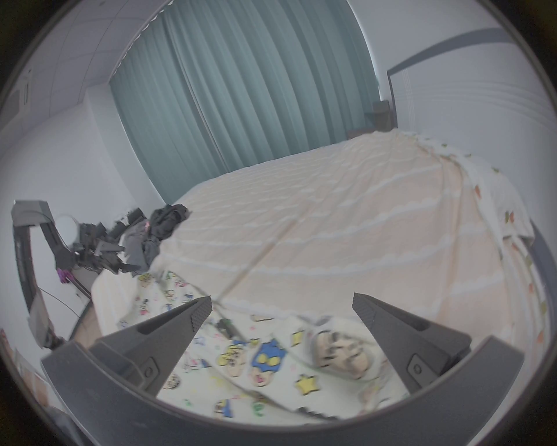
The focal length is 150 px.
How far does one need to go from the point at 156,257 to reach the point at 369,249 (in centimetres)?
70.3

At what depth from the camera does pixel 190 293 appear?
0.878 ft

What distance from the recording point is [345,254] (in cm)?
22.7

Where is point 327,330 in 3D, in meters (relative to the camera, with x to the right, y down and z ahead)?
(0.054, 0.115, 0.136)

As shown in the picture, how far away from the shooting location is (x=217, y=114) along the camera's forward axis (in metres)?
1.278

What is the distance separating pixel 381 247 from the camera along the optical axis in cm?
19.5

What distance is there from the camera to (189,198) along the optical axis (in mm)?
1136

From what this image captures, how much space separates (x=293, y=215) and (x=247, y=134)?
137.3 cm

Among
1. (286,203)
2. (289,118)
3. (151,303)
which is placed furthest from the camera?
(289,118)

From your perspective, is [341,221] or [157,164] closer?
[341,221]

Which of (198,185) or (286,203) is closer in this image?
(286,203)

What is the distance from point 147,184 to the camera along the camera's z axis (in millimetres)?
2013

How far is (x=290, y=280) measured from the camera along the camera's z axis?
0.796 feet

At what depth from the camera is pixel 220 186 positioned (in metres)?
1.026

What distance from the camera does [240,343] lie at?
0.158 m

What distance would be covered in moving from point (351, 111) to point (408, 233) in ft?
4.672

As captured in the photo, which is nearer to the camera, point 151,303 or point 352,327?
point 352,327

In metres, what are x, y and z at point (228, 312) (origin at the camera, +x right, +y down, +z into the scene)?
(-0.086, 0.154, 0.229)

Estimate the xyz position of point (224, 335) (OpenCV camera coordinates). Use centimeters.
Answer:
(-7.7, 16.0, 17.6)

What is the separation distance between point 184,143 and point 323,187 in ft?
6.250

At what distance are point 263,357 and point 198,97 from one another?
77.80 inches

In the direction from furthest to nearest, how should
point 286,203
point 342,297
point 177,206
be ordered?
point 177,206 → point 286,203 → point 342,297

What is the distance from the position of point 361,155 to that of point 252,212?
39.9 cm
